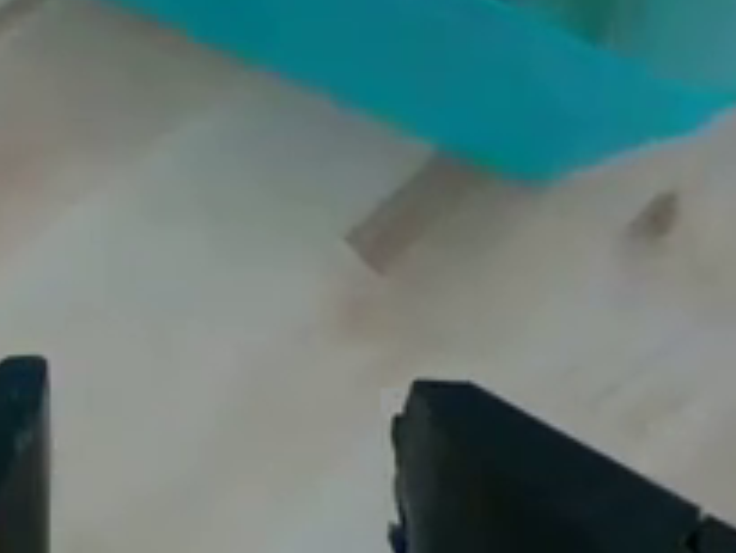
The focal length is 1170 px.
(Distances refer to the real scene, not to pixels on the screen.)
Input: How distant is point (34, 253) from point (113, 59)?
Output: 5.2 cm
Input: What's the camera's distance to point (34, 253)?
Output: 24.9 cm
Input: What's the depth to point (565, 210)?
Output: 29.9 cm
